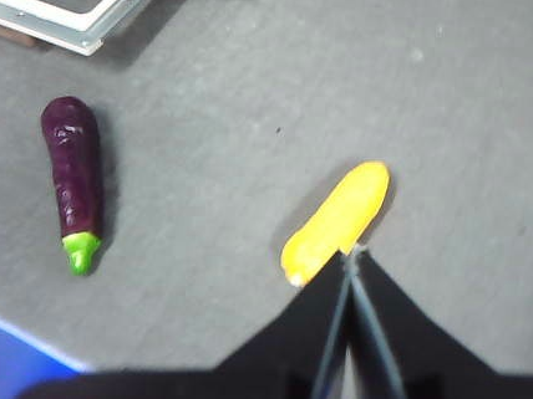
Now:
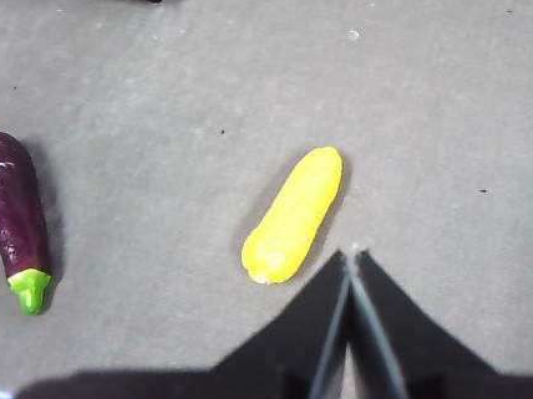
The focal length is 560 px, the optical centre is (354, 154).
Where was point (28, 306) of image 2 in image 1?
[76, 267]
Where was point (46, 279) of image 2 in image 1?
[97, 244]
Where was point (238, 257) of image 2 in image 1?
[277, 256]
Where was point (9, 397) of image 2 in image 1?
[46, 349]
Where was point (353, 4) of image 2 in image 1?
[421, 24]
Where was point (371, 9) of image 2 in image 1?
[438, 32]
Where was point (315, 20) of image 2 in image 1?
[382, 35]
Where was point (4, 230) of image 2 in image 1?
[66, 192]
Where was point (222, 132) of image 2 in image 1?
[278, 130]
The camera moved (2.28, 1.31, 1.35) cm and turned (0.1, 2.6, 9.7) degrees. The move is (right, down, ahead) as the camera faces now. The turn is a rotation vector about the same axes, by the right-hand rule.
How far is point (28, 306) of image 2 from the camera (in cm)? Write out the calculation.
Match in image 1: (76, 267)
Lens distortion: small
With the camera's turn undone = (76, 267) rotated by (-0.1, -2.6, -9.7) degrees = (67, 319)
Parallax in x = 67 - 28 = 39 px
Pixels from centre = 67 - 354 = -287 px
Depth = (focal length * move right - pixels from centre * move ahead) / parallax = (560 * 2.28 - (-287) * 1.35) / 39 = (1276.8 - (-387.45)) / 39 = 1664.25 / 39 = 42.7 cm
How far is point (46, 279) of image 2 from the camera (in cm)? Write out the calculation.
Match in image 1: (97, 244)
Lens distortion: small
With the camera's turn undone = (97, 244) rotated by (-0.1, -2.6, -9.7) degrees = (85, 292)
Parallax in x = 85 - 46 = 39 px
Pixels from centre = 85 - 354 = -269 px
Depth = (focal length * move right - pixels from centre * move ahead) / parallax = (560 * 2.28 - (-269) * 1.35) / 39 = (1276.8 - (-363.15)) / 39 = 1639.95 / 39 = 42.1 cm
